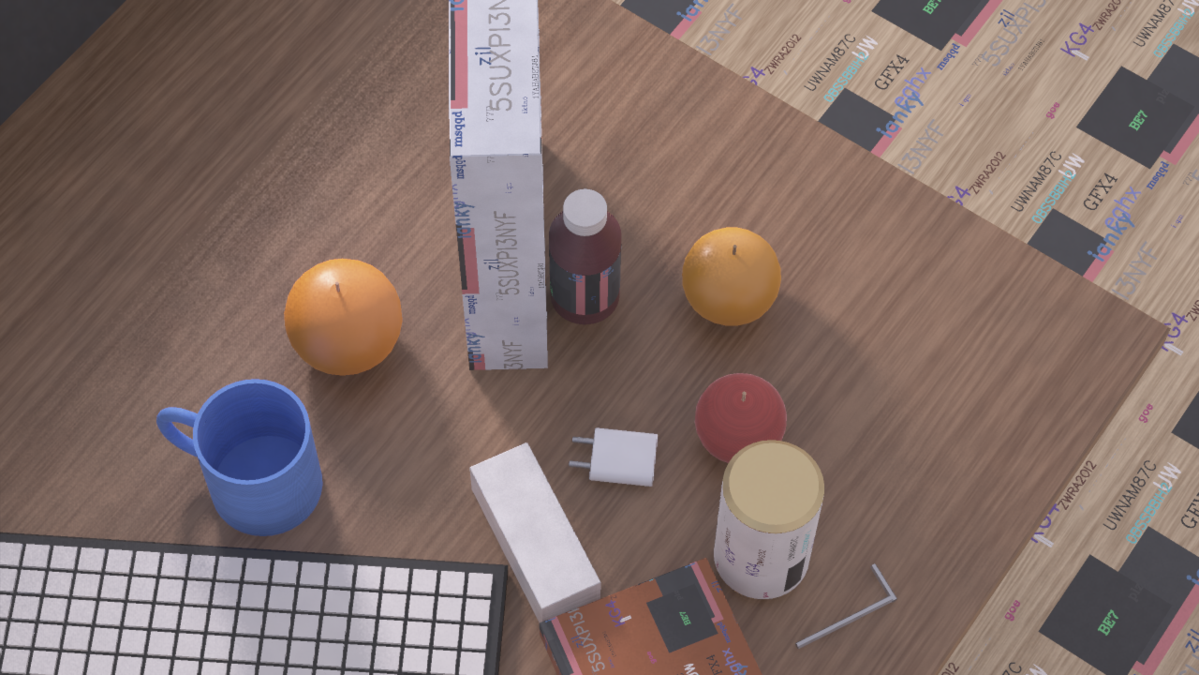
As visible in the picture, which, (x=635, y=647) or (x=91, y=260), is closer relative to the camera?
(x=635, y=647)

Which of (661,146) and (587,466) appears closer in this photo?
(587,466)

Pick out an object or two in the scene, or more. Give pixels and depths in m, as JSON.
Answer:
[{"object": "keyboard", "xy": [241, 610], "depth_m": 1.565}, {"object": "box", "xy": [498, 180], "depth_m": 1.446}]

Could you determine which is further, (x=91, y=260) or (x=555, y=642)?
(x=91, y=260)

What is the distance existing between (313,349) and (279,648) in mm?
211

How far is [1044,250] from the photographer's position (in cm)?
273.3

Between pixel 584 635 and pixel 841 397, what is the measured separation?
0.265 meters

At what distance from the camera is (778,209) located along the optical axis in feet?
5.699

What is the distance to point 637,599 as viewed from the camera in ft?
5.131

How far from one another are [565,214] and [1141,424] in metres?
1.228

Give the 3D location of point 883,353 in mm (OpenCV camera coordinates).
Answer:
(206, 12, 1680)

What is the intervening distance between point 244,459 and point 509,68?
367 millimetres

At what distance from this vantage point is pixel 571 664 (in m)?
1.542

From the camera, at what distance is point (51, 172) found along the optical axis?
1749mm

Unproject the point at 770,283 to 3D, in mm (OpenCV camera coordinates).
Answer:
(122, -38, 1649)

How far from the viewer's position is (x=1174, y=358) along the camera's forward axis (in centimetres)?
266.6

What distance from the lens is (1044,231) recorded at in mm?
2746

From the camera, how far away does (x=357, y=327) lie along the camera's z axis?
1.610 metres
